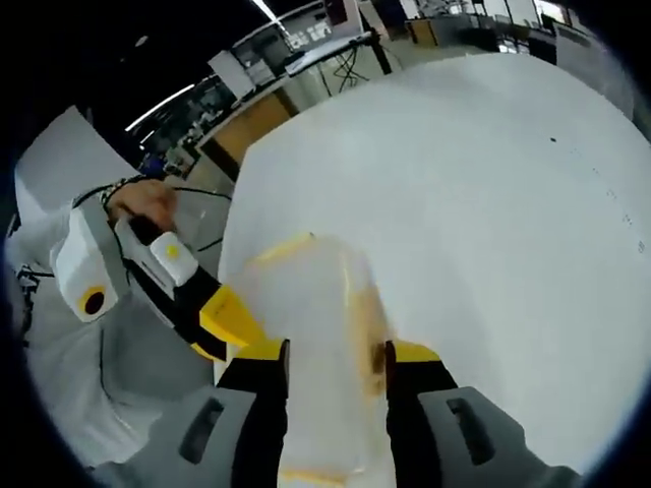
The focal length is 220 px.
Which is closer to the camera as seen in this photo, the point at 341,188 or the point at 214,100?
the point at 341,188

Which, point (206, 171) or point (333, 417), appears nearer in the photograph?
point (333, 417)

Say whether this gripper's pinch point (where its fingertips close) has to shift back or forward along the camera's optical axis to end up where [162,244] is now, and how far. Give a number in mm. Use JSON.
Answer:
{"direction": "back", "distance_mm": 34}

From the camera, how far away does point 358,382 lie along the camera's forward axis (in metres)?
0.16

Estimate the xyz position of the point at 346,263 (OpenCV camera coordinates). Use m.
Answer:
(0.013, 0.017, 0.224)

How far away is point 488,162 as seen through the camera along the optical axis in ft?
0.65

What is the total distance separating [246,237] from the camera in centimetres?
33.4

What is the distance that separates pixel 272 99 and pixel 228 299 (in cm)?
215.9

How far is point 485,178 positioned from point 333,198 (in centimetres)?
19.7

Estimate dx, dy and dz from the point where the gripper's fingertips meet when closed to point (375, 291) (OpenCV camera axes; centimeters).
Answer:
(2.8, -1.5, 6.7)

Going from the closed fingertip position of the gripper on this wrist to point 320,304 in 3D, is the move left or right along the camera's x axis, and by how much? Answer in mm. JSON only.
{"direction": "left", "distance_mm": 24}

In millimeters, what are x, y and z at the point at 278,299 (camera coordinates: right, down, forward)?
(-65, 61, 242)

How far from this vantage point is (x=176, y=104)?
2.35 meters

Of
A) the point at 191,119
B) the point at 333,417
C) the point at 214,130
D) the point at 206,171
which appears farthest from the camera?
the point at 191,119

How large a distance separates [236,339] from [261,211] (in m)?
0.28

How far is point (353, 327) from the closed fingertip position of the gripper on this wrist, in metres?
0.06

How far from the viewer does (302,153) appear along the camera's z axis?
15.50 inches

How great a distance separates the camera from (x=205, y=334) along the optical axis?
0.14 meters

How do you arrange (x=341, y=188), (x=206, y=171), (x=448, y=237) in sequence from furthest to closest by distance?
(x=206, y=171) → (x=341, y=188) → (x=448, y=237)

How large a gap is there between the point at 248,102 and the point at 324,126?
5.859ft

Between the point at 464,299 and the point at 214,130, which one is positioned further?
the point at 214,130

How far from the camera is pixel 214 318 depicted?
0.326 ft

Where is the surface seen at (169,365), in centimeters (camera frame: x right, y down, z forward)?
(-22.8, 16.4, 20.0)

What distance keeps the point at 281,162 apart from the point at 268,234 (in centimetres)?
18.9

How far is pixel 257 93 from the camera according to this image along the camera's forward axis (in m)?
1.63

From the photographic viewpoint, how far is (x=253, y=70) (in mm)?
2409

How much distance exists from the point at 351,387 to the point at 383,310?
7.6 centimetres
